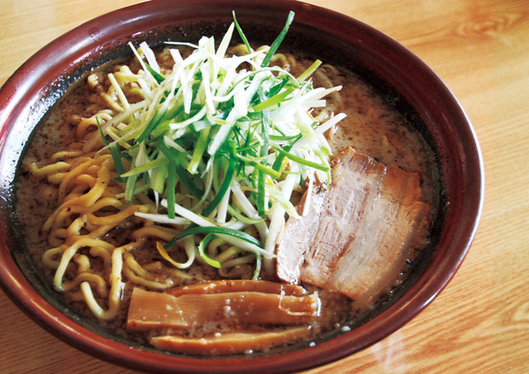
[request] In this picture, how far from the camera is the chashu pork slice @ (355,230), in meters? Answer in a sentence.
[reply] It's 0.317 metres away.
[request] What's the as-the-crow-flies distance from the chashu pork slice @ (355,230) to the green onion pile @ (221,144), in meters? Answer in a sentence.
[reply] They're about 0.069 metres apart.
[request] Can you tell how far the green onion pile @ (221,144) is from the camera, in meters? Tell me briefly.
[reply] About 0.298 metres from the camera.
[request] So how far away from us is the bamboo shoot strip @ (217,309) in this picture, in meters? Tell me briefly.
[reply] Looks like 0.289 metres.
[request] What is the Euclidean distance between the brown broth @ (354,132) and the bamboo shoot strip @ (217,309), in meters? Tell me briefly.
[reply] Around 0.115 metres.
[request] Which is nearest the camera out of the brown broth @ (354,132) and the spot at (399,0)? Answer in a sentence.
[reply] The brown broth @ (354,132) is nearer.
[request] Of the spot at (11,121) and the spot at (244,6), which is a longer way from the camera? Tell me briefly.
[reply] The spot at (244,6), I'd say.
